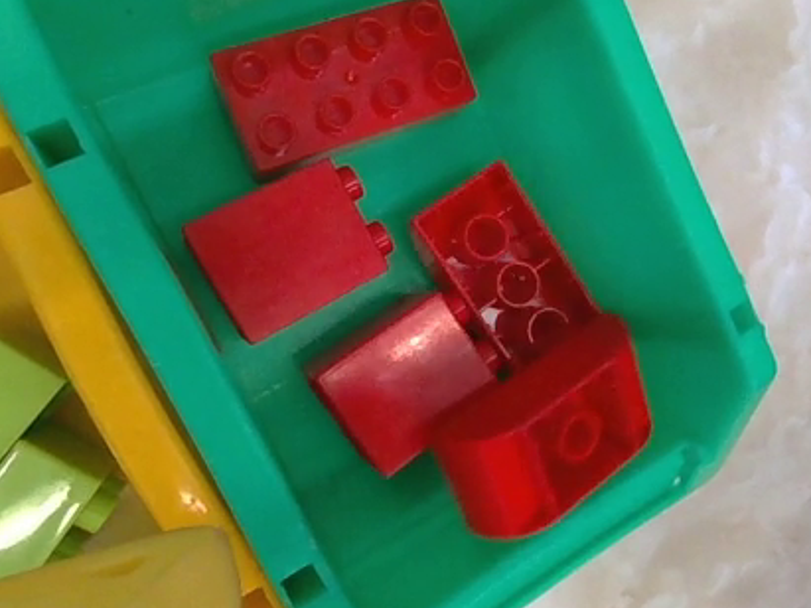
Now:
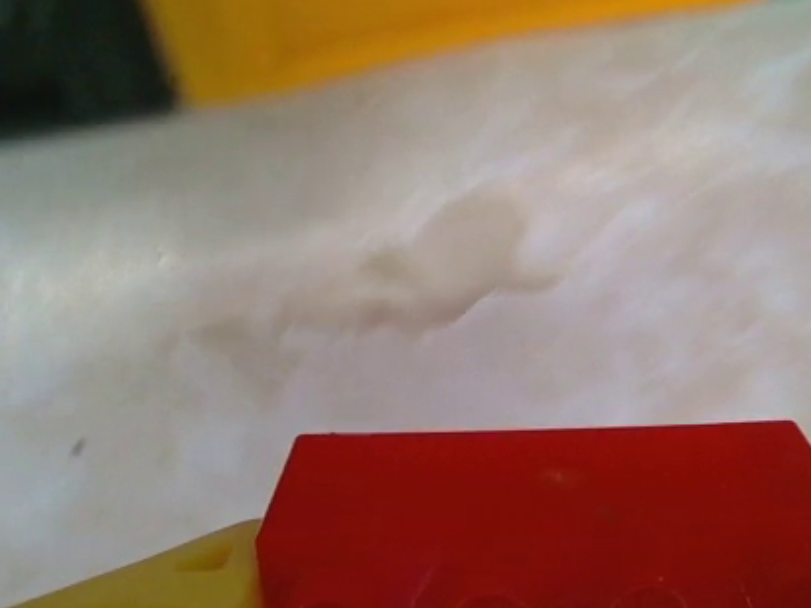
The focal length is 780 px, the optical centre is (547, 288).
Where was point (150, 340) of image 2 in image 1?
out of view
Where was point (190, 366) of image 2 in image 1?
out of view
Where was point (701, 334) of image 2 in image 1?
out of view
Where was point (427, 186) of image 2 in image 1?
out of view
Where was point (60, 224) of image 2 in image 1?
out of view
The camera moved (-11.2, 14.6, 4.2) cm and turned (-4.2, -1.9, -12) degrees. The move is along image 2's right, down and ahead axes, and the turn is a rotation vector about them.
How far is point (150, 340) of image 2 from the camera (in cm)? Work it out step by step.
Match in image 1: out of view, so can't triangulate
Depth ≈ 15.9 cm
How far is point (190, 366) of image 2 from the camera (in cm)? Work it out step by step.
Match in image 1: out of view, so can't triangulate
Depth ≈ 16.2 cm
